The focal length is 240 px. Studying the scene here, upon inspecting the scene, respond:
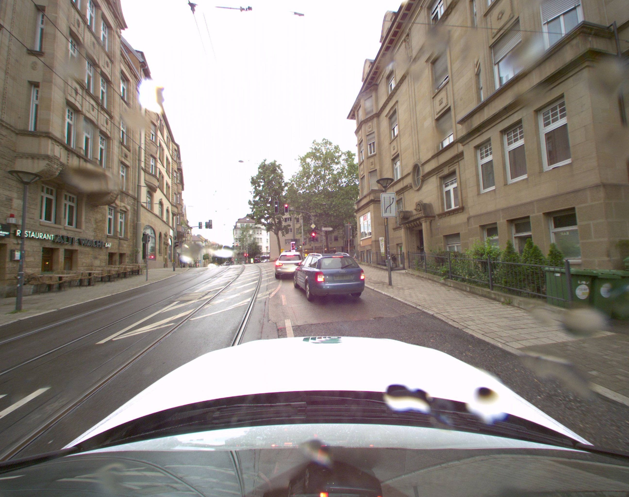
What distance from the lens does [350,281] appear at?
682cm

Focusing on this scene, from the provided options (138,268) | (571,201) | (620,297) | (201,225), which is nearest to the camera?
(620,297)

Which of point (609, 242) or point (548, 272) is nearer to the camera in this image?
point (548, 272)

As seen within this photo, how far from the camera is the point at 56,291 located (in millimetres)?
10646

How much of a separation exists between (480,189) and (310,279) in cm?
776

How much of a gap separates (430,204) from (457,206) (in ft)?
5.62

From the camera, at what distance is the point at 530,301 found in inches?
210

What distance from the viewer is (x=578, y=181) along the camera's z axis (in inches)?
246

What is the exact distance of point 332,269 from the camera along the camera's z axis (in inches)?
265

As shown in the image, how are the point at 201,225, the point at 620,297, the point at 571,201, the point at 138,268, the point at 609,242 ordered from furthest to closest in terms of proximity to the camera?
1. the point at 201,225
2. the point at 138,268
3. the point at 571,201
4. the point at 609,242
5. the point at 620,297

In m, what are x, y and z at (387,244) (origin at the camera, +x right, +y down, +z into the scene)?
(5.54, -0.21, 19.14)

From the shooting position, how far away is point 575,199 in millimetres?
6265

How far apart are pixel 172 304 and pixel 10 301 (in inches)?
261

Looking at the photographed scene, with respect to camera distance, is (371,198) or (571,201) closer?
(571,201)

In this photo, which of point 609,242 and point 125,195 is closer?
point 609,242

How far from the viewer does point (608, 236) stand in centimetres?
575

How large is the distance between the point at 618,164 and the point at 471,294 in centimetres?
478

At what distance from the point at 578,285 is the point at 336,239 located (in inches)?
2353

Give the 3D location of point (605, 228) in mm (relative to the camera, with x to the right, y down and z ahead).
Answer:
(6994, -457, 5742)

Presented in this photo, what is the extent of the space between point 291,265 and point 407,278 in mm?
5924

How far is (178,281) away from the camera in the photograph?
1438cm

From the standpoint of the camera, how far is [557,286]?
5.00 meters

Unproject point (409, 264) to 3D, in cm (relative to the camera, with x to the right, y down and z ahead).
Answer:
(502, 93, 1302)
